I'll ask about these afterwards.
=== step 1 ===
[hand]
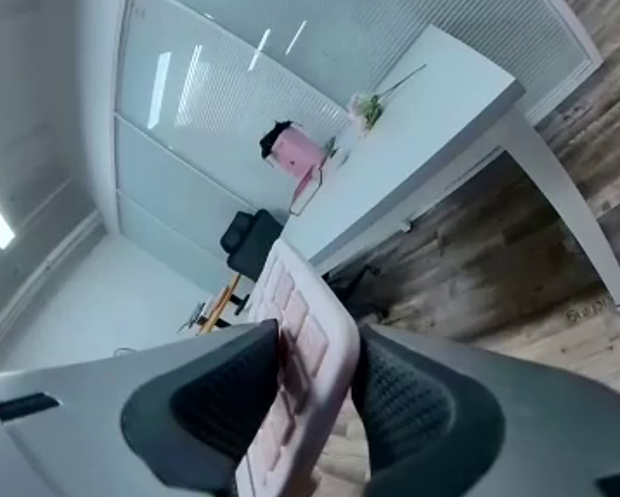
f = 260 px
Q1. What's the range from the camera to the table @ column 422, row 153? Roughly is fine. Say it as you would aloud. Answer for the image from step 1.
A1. thirty-eight centimetres

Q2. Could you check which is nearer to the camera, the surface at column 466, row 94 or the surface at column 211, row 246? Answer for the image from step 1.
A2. the surface at column 466, row 94

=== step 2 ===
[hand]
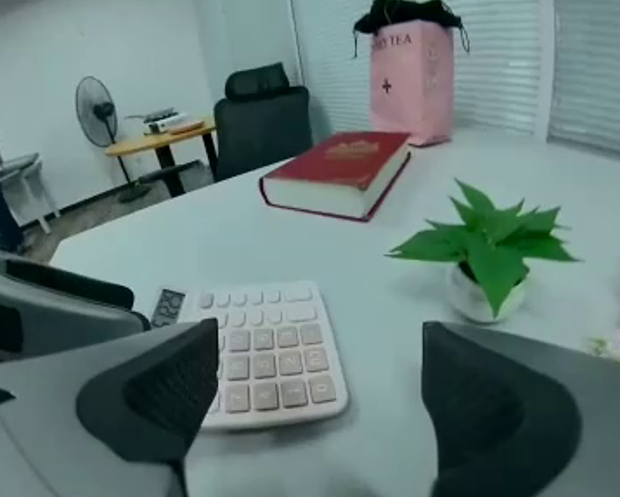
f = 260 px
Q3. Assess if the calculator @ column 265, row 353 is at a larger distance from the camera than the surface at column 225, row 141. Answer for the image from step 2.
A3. no

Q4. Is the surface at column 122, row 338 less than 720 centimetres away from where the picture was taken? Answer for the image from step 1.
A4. yes

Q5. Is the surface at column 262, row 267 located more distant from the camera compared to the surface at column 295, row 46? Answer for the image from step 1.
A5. yes

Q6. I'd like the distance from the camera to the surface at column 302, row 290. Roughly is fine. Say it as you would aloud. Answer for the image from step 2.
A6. twenty-four centimetres

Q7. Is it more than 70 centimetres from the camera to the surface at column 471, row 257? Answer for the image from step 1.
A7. yes

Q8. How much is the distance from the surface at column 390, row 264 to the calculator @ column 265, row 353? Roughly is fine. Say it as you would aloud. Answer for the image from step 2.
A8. fifteen centimetres

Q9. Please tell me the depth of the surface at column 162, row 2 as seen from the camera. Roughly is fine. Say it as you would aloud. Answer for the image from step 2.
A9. one hundred ninety-four centimetres

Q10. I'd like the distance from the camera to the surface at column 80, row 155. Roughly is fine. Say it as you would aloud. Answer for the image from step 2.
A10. two hundred thirty-four centimetres

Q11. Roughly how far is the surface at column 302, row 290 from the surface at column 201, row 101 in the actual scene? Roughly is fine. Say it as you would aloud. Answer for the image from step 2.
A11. three hundred thirty-four centimetres

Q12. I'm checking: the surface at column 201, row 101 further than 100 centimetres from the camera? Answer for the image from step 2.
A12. yes

